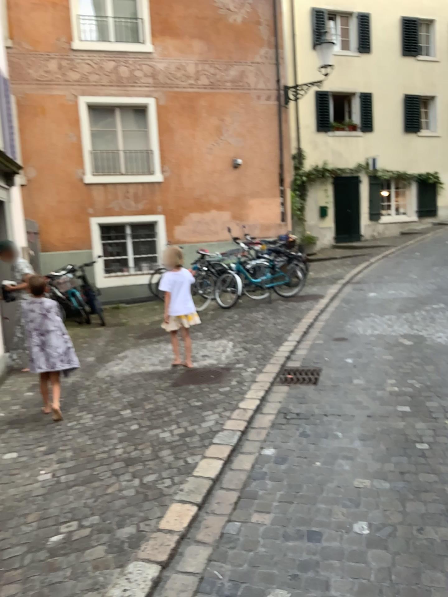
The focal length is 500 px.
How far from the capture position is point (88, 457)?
338cm

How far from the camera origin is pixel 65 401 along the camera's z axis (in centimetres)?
470

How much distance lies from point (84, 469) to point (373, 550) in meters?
1.84

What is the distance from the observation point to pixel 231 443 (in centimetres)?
336

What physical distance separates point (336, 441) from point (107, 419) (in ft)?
6.05

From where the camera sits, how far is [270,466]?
304 centimetres

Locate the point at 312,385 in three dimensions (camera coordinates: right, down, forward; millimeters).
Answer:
(766, 769, 4379)

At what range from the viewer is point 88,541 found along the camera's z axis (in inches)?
95.4

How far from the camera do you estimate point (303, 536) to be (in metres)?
2.38

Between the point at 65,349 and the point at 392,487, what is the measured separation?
2.93 meters

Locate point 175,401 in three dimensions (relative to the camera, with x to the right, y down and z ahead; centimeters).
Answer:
(-42, 89, 427)

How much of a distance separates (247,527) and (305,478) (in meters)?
0.54

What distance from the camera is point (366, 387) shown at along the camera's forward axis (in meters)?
4.20

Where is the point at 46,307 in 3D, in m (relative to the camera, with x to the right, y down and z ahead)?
(-1.53, 0.10, 4.30)

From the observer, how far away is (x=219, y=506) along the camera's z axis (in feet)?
8.75

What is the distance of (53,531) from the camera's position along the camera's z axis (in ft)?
8.37
